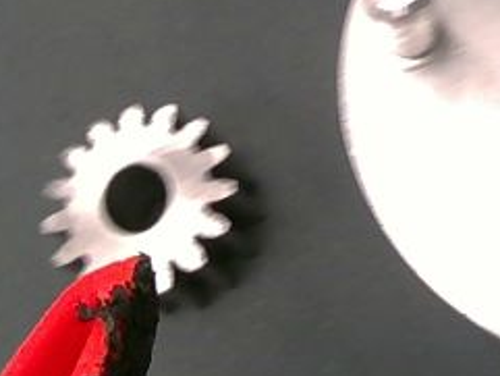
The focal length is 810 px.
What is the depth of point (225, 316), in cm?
18.0
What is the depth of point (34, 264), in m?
0.191
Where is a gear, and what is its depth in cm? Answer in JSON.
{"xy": [158, 146], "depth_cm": 17.0}
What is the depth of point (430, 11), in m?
0.173
